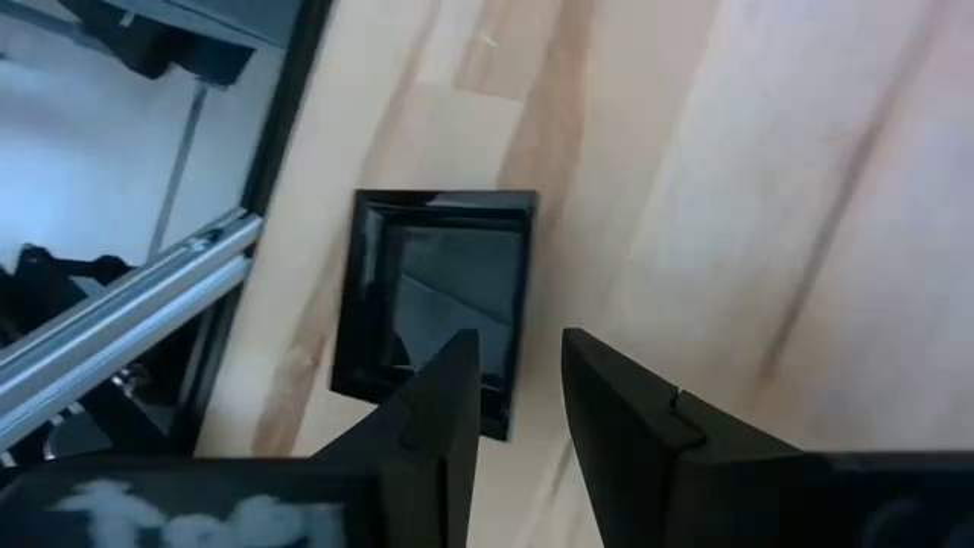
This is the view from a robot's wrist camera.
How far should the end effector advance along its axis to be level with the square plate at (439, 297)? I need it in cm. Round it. 4
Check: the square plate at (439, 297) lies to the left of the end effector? Yes
